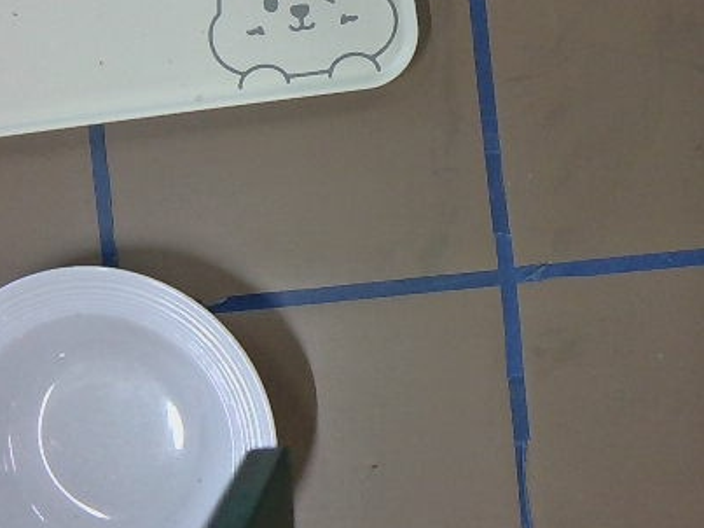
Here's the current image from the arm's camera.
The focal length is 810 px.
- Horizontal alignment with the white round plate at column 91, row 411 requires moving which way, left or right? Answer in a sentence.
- The lateral correction needed for the white round plate at column 91, row 411 is to the left.
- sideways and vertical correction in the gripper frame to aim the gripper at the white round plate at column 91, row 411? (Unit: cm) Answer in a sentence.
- In the gripper's own frame, pointing the fingers straight at the white round plate at column 91, row 411 calls for a shift of 25.0 cm to the left and 13.1 cm down.
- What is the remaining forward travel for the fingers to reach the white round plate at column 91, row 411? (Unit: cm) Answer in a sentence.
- In the pointing direction, the distance still to close between the jaws and the white round plate at column 91, row 411 is 32.9 cm.
